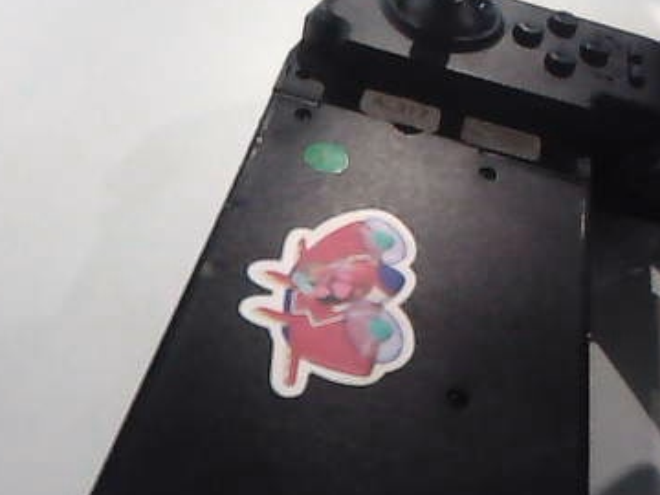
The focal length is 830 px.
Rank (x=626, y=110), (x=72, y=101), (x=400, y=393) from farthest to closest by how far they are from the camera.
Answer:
(x=72, y=101) → (x=626, y=110) → (x=400, y=393)

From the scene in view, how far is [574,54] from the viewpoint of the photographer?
0.215 metres

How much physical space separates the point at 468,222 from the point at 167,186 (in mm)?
78

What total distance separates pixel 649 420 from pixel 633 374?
0.041ft

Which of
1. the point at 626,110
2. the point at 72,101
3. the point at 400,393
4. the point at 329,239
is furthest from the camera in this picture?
the point at 72,101

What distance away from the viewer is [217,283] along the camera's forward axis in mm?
158

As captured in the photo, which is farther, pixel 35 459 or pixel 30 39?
pixel 30 39

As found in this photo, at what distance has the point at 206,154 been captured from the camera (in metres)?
0.222

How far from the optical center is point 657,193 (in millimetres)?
209

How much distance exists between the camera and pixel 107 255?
193 millimetres

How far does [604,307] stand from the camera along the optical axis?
21.4 cm

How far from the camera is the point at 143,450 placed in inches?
5.18

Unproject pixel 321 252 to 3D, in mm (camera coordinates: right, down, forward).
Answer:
(-2, 1, 167)

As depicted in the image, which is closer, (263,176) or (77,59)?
(263,176)

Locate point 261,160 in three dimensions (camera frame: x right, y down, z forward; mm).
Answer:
(-15, -19, 183)

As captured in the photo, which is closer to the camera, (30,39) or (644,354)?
(644,354)

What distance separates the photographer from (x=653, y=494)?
180 mm

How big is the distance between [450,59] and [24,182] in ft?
0.352

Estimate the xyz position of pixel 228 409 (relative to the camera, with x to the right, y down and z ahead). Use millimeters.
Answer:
(-17, 27, 139)

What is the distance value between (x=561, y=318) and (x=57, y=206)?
11.9cm

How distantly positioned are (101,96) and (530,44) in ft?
0.377

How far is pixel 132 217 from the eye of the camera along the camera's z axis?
203mm

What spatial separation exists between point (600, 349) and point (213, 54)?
0.139 meters
